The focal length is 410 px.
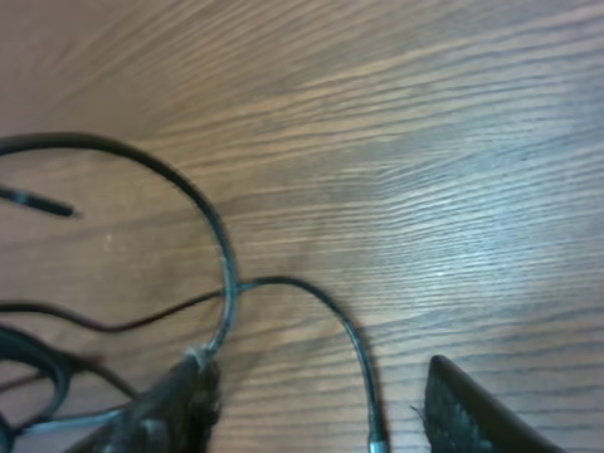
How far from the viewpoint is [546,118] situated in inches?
8.46

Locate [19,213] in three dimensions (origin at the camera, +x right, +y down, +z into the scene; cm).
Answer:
(-29.3, -1.4, 44.0)

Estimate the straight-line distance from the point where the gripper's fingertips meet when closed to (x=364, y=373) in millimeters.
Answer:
171

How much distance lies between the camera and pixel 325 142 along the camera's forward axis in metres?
0.278

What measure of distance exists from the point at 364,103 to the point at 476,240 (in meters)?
0.113

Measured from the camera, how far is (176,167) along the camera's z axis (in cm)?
34.1

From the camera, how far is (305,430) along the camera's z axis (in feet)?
0.885

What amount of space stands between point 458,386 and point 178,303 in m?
0.286

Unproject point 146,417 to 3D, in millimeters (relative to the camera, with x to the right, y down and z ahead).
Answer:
(-24, 30, 66)

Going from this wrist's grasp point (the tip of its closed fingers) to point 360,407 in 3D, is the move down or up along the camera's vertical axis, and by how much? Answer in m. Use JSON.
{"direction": "down", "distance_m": 0.079}

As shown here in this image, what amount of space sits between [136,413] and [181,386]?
1.1 cm

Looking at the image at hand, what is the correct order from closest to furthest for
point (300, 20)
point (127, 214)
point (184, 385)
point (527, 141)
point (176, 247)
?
1. point (184, 385)
2. point (527, 141)
3. point (300, 20)
4. point (176, 247)
5. point (127, 214)

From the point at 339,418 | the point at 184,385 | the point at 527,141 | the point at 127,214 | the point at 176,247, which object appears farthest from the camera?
the point at 127,214

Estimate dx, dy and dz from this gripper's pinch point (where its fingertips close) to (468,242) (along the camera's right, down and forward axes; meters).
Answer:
(0.091, -0.025, 0.135)

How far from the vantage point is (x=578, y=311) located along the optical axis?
0.202 m

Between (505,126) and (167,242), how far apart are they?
10.27 inches

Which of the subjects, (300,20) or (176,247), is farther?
(176,247)

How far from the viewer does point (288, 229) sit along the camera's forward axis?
0.287 meters

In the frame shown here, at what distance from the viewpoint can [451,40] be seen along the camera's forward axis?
0.796ft

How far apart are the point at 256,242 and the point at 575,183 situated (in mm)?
203

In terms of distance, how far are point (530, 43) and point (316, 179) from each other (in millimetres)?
150

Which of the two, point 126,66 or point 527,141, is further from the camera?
point 126,66

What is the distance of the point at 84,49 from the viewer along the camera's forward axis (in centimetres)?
41.0

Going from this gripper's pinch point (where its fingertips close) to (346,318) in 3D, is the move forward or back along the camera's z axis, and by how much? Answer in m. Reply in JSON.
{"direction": "forward", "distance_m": 0.167}

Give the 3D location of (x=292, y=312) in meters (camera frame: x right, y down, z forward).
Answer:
(-0.006, 0.059, 0.280)

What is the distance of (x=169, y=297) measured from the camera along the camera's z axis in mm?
334

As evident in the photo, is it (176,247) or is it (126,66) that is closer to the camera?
(176,247)
